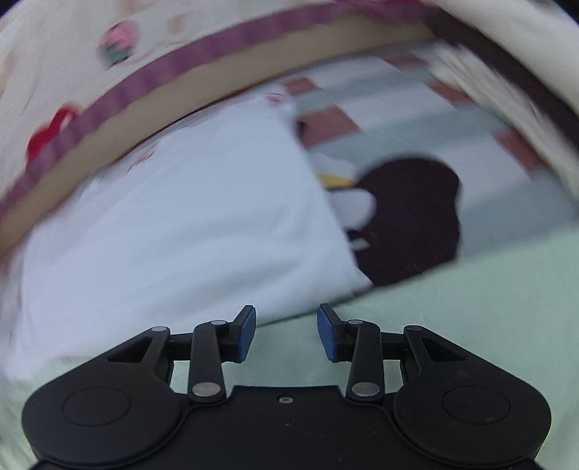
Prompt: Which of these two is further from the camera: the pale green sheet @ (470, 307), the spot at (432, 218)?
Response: The spot at (432, 218)

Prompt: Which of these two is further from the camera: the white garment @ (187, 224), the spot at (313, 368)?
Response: The white garment @ (187, 224)

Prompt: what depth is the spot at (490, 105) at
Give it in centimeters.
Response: ~21.8 centimeters

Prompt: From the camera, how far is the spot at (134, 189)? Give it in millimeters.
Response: ~302 millimeters

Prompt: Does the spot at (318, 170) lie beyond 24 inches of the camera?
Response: Nope

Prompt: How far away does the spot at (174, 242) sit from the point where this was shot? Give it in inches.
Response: ~8.9 inches

